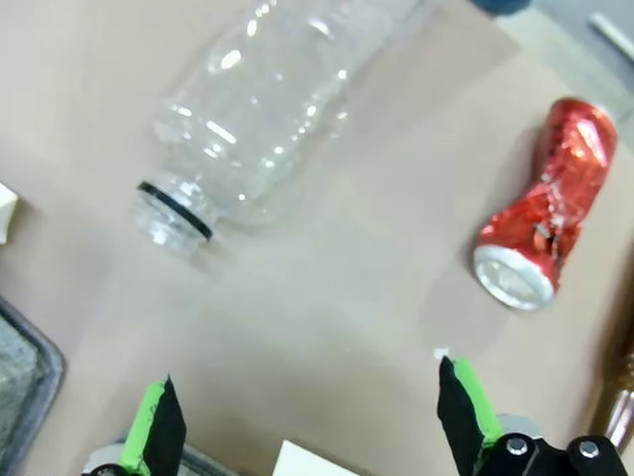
**What's the straight distance from the spot at (x=621, y=241) over to the spot at (x=332, y=65), in cm?**
approximately 23.6 centimetres

**the spot at (x=58, y=308) further from lens than the spot at (x=621, y=241)
Reply YES or NO.**
NO

**What is the distance between the camera and the spot at (x=204, y=322), in cm?**
approximately 24.0 centimetres

**Tell me how far it is between the spot at (x=58, y=308) and the spot at (x=608, y=403). (Unit: cm)**
approximately 32.6 centimetres

**Is the spot at (x=332, y=65) nearer than 50 centimetres to the camera or not? Reply YES or NO.**
YES

**How far is it from the spot at (x=258, y=370) over to the spot at (x=204, y=322), in cm?**
approximately 3.8 centimetres

**How far off is the spot at (x=608, y=403) from whoever took this picture, in cm?**
approximately 24.6 centimetres

